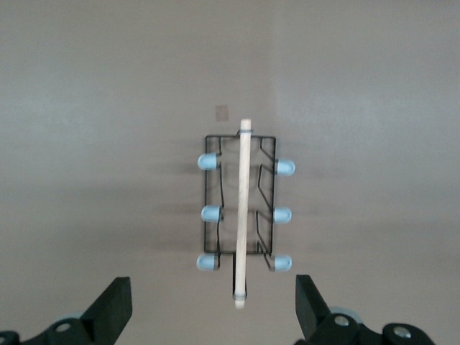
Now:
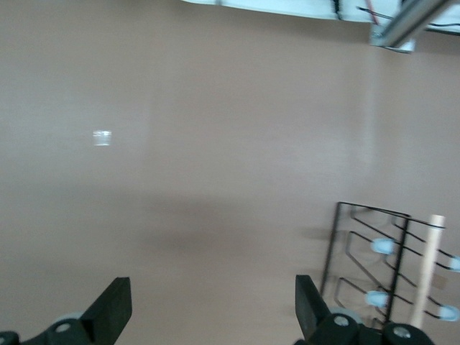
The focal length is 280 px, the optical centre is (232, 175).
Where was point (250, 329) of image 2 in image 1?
[386, 283]
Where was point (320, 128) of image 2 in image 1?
[444, 80]
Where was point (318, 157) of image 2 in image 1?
[443, 110]
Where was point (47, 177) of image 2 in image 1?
[167, 161]
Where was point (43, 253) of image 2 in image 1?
[172, 239]
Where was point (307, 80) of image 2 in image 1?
[429, 31]
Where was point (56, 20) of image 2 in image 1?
out of view
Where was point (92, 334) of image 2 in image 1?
on the gripper
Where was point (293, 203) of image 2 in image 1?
[421, 158]
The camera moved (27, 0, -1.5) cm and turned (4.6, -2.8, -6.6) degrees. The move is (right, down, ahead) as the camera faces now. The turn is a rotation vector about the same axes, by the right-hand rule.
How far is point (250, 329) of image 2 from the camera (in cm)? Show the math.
In image 1: (386, 283)
Lens distortion: small
Corrected for the turn = (386, 283) rotated by (-4.6, 2.8, 6.6) degrees = (395, 332)
Shift in x = 395 - 250 = 145 px
Pixels from centre = 395 - 232 = 163 px
Depth = (focal length × move right - pixels from centre × move ahead) / shift = (280 × 27 - 163 × (-1.5)) / 145 = (7560 - (-244.5)) / 145 = 7804.5 / 145 = 53.8 cm
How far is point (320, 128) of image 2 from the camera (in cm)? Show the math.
In image 1: (444, 80)
Lens distortion: small
Corrected for the turn = (444, 80) rotated by (-4.6, 2.8, 6.6) degrees = (470, 127)
Shift in x = 470 - 320 = 150 px
Pixels from centre = 470 - 232 = 238 px
Depth = (focal length × move right - pixels from centre × move ahead) / shift = (280 × 27 - 238 × (-1.5)) / 150 = (7560 - (-357)) / 150 = 7917 / 150 = 52.8 cm
